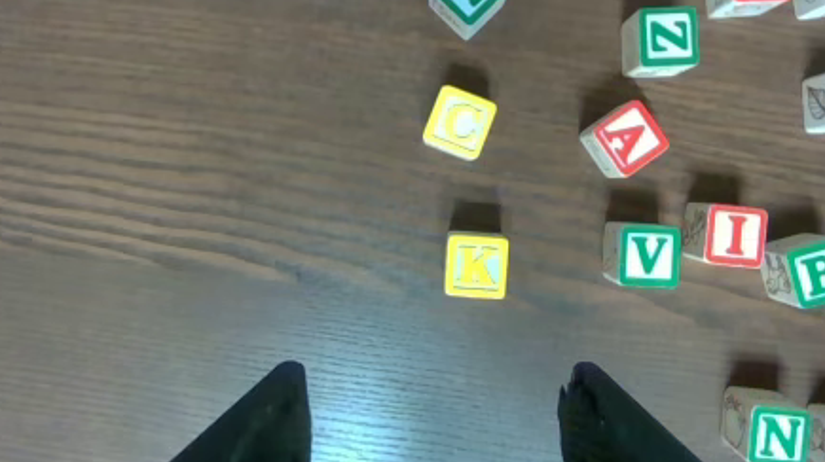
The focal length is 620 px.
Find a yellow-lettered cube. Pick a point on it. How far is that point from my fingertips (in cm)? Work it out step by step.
Where the fingertips would meet: pixel (424, 398), depth ≈ 9.5 cm
Yellow-lettered cube: pixel (461, 114), depth ≈ 30.7 cm
Forward = object depth - fingertip depth = 30.7 - 9.5 = 21.2 cm
Right of the fingertips ≈ 1.6 cm
Down from the fingertips ≈ -6.7 cm
Distance = √(forward² + right² + down²) = √(21.2² + 1.6² + (-6.7)²) = 22.3 cm
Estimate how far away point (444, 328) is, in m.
0.34
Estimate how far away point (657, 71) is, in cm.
31.3
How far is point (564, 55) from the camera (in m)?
0.34
